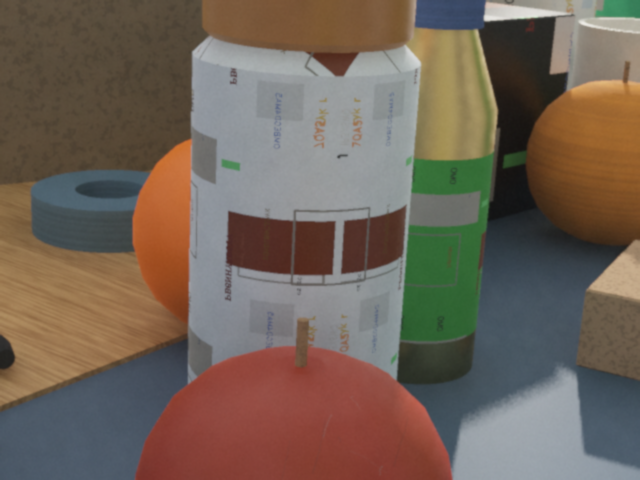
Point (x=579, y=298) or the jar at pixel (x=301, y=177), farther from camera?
point (x=579, y=298)

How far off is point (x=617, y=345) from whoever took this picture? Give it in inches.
15.3

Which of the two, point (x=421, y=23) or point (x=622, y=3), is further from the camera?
point (x=622, y=3)

